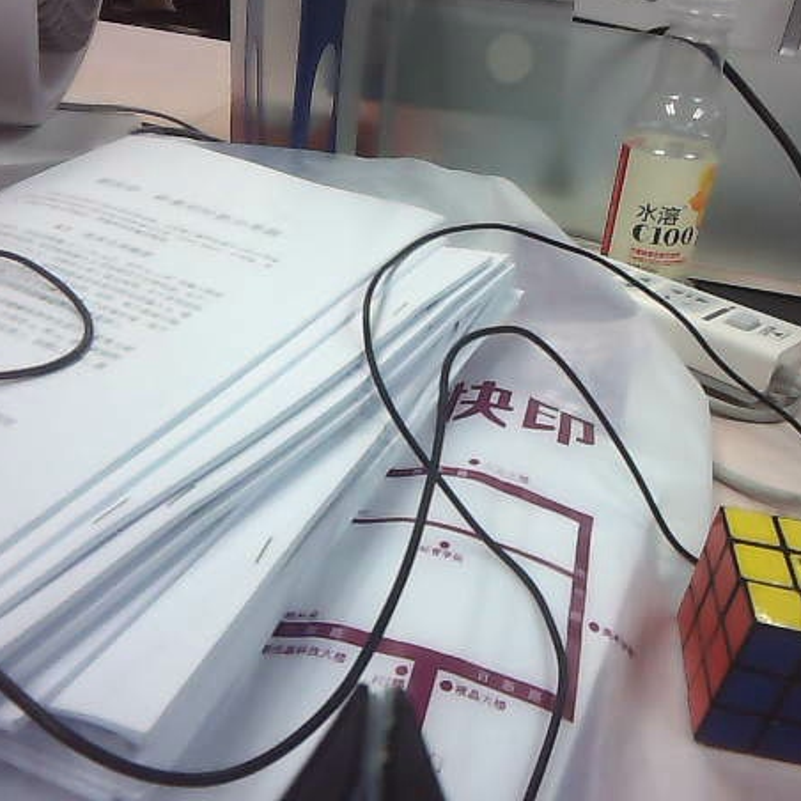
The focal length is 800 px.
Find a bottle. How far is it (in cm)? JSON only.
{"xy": [668, 149], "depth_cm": 51.7}
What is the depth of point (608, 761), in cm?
25.1
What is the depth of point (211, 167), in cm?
44.9
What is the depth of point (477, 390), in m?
0.37
